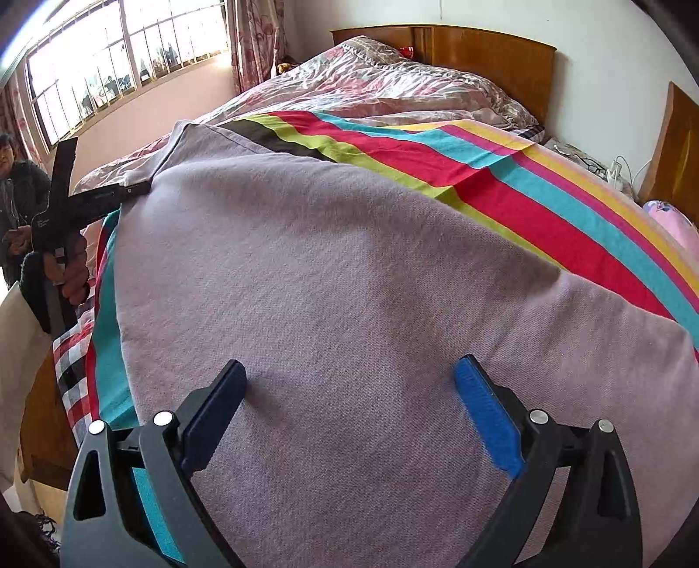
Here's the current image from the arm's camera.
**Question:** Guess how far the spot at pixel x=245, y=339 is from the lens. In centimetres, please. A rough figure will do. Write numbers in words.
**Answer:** twelve centimetres

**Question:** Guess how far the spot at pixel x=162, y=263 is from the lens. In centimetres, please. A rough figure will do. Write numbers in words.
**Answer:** sixteen centimetres

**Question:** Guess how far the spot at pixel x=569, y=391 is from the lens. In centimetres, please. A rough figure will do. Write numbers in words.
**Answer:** ten centimetres

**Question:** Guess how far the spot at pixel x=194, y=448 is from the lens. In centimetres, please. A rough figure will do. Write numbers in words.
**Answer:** six centimetres

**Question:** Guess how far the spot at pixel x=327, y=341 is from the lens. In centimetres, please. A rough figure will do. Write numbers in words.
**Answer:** twelve centimetres

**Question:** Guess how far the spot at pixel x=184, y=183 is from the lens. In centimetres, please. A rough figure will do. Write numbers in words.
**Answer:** twenty-one centimetres

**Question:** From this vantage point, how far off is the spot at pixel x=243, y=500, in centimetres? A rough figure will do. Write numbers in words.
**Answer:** eight centimetres

